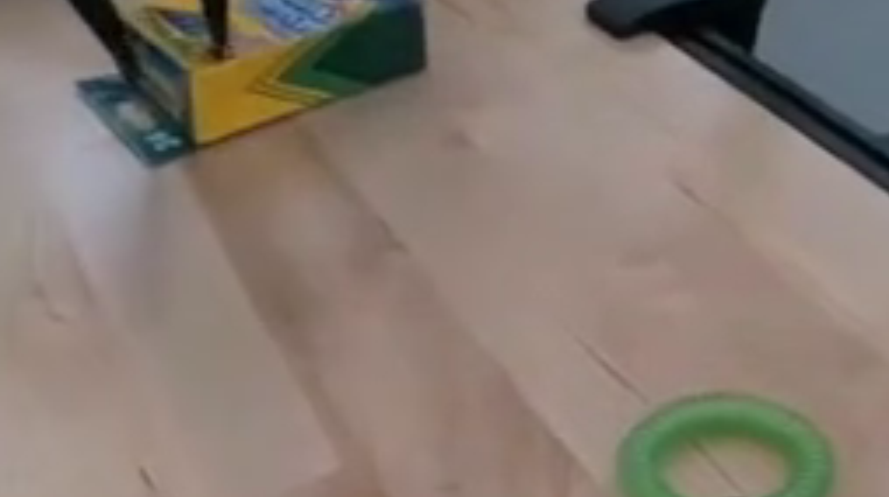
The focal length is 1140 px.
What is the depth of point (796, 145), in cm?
38.4
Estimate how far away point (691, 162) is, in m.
0.378
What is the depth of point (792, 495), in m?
0.260
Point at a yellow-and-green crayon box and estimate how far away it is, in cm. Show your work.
Position in the image: (327, 26)
Opposite edges: (145, 80), (421, 1)
Span in pixels = √((421 - 145)² + (80 - 1)²) = 287 px
Physical span ≈ 10.5 cm
Distance = focal length × physical span / span in pixels = 1140 × 10.5 / 287 = 41.7 cm
